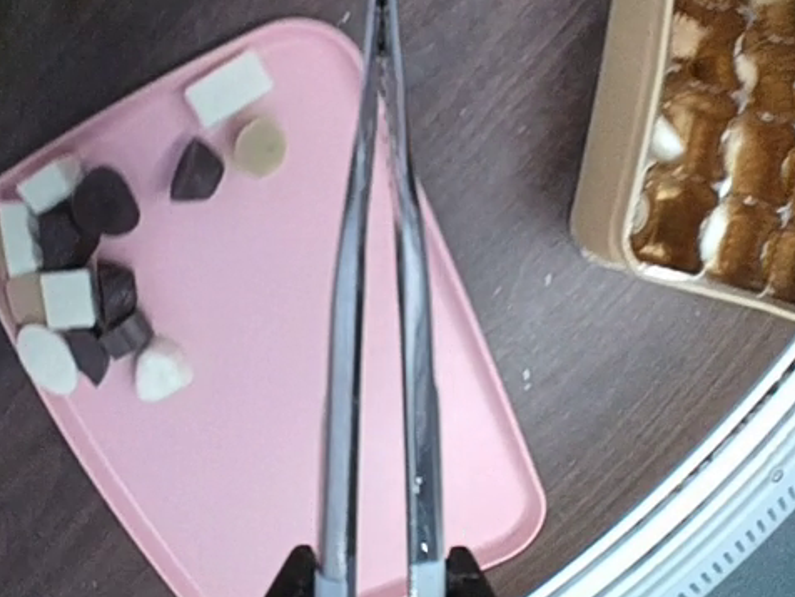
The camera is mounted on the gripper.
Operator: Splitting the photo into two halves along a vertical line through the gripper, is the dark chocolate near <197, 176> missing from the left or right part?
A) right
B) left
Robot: A)
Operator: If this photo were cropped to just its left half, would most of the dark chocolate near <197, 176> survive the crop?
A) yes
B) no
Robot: A)
